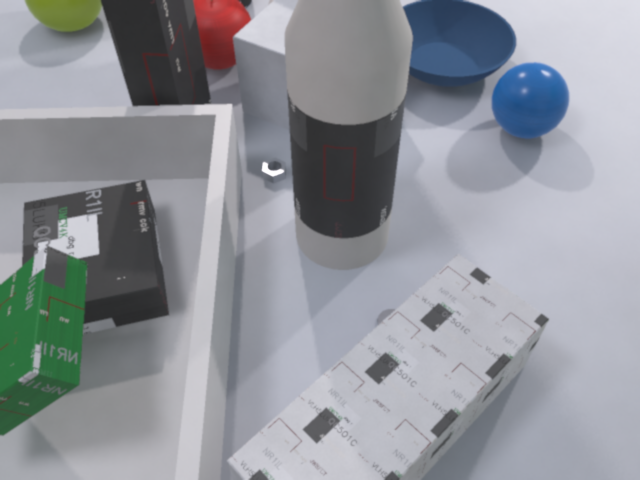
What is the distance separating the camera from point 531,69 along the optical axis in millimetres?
550

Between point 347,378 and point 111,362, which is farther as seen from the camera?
point 111,362

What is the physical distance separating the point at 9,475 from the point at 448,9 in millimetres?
580

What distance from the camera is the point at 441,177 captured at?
56.3 centimetres

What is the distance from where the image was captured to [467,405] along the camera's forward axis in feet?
1.20

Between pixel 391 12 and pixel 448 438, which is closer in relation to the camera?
pixel 391 12

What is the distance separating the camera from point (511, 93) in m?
0.55

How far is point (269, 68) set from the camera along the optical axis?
55.7 centimetres

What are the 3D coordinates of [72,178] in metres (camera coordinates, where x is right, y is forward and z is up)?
(-0.215, 0.556, 0.053)

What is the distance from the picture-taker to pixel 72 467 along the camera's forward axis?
0.41 meters

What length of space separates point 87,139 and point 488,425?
0.38m

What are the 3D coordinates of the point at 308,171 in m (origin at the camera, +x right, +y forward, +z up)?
(-0.008, 0.429, 0.046)

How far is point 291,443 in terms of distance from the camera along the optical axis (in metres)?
0.35

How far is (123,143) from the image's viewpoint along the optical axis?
52.6cm

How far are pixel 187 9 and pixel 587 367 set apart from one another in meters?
0.41

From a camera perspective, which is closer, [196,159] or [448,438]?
[448,438]

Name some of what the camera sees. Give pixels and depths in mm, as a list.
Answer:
- box (40, 334): 346 mm
- bowl (457, 41): 677 mm

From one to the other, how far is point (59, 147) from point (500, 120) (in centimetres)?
37.9
